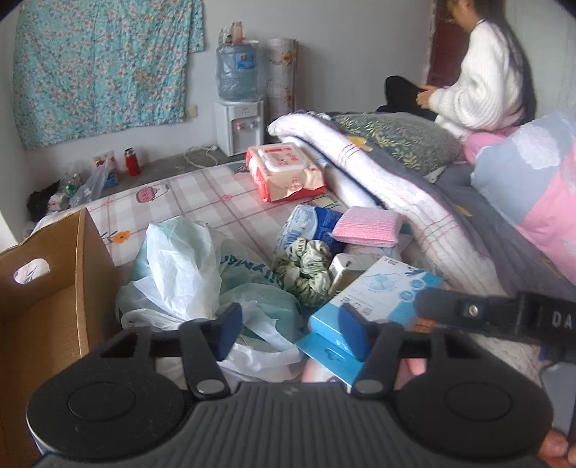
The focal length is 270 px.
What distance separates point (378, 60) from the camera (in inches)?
74.62

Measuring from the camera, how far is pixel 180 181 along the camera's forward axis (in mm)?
556

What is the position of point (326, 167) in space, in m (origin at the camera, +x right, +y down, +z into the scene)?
(0.065, -0.159, 0.540)

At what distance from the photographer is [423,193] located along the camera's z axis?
40.7 centimetres

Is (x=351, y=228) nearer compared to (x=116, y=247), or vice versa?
(x=351, y=228)

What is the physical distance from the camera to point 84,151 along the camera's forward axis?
137.3 centimetres

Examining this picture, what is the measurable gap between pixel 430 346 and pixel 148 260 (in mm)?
248

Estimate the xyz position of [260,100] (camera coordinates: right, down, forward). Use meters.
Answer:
(-0.226, -0.942, 1.587)

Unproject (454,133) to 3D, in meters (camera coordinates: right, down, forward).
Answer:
(0.485, -0.337, 0.666)

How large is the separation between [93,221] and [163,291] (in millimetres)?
203

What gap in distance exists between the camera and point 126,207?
48.7 centimetres

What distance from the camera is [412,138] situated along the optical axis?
1.794 ft

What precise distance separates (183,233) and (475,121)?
0.727 metres

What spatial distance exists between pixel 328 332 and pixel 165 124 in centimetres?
186.2

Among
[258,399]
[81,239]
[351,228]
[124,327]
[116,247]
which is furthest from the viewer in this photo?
[116,247]

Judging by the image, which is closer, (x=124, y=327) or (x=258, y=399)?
(x=258, y=399)

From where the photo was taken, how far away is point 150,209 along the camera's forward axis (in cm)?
48.4

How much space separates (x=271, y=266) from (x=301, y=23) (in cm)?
194.4

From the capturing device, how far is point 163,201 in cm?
50.2

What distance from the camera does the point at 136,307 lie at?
8.47 inches

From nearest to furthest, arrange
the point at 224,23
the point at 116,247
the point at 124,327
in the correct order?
1. the point at 124,327
2. the point at 116,247
3. the point at 224,23

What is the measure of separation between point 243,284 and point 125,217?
0.371m
